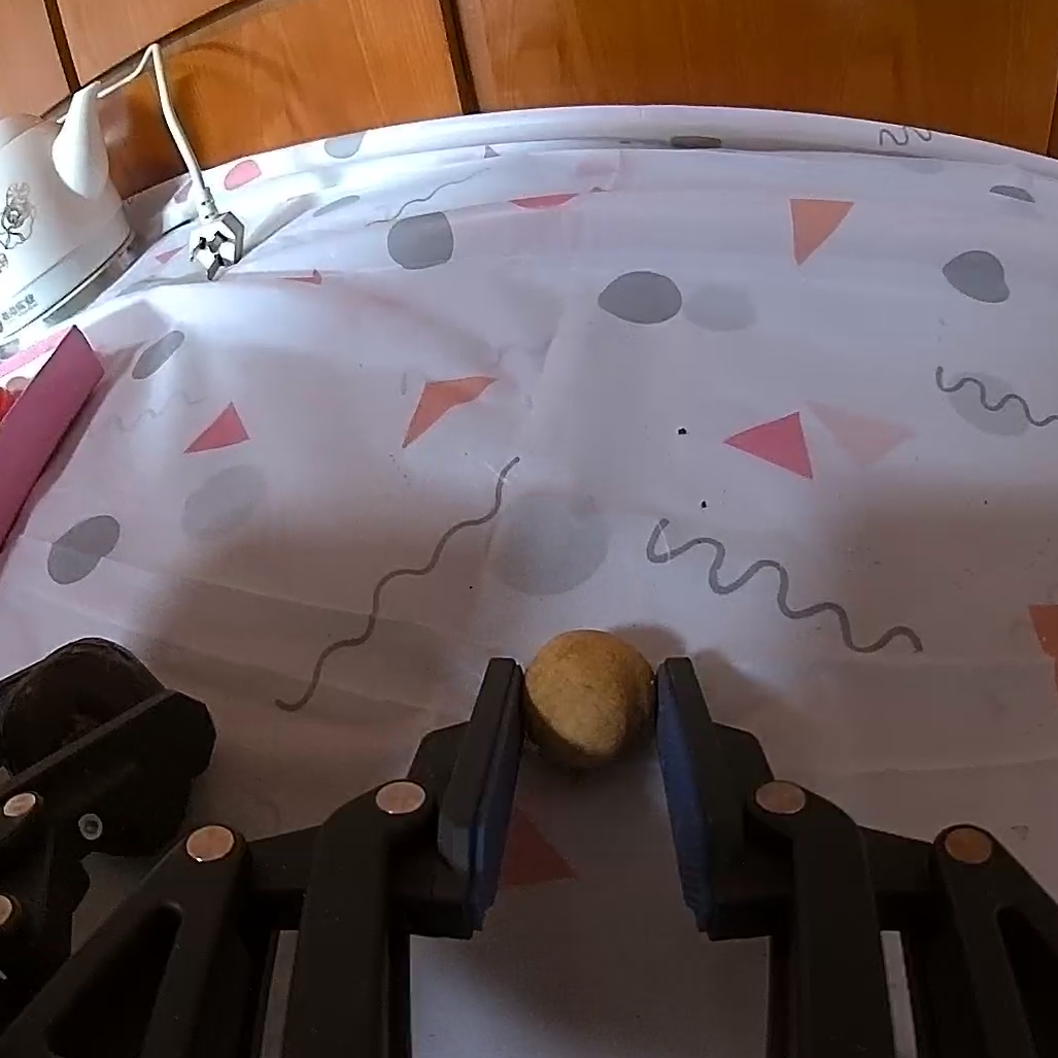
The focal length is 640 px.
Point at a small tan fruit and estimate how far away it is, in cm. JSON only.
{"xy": [589, 696], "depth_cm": 10.7}
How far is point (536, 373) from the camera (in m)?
0.198
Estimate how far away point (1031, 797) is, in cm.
9.4
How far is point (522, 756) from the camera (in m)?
0.116
